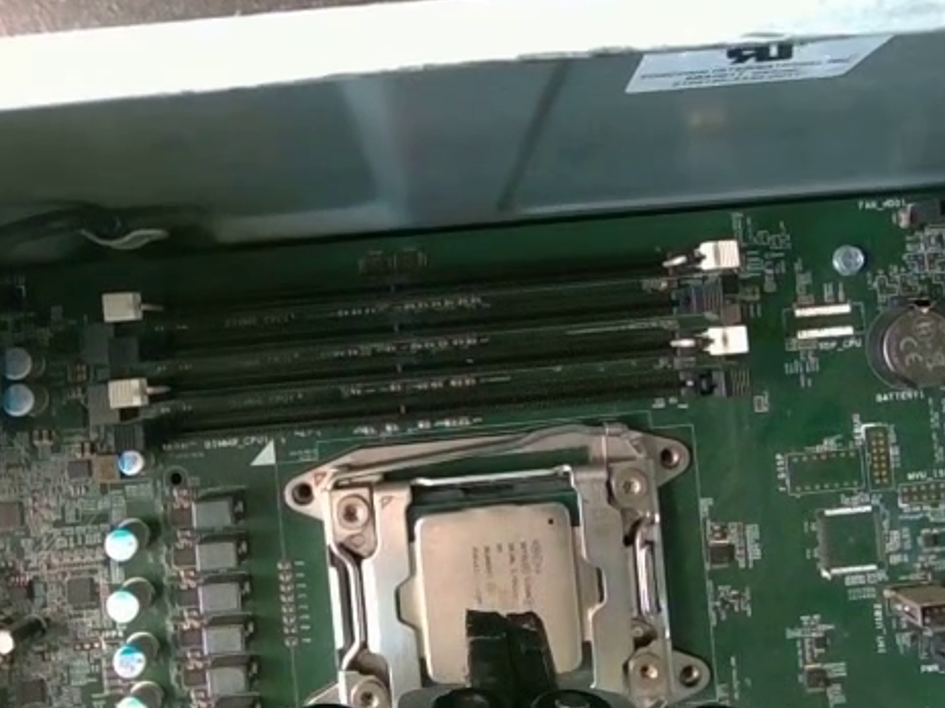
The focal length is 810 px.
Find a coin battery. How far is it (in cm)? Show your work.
Location: (921, 347)
Opposite edges: (914, 300), (914, 386)
Apparent size = 386 − 300 = 86 px
Actual size ≈ 2.2 cm
Depth = focal length × actual size ÷ apparent size = 810 × 2.2 ÷ 86 = 20.7 cm
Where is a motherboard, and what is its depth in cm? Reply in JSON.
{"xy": [866, 433], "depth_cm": 20.9}
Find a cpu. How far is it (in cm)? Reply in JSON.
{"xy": [494, 582], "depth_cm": 19.7}
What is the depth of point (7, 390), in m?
0.196
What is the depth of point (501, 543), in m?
0.198
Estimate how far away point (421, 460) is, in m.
0.202
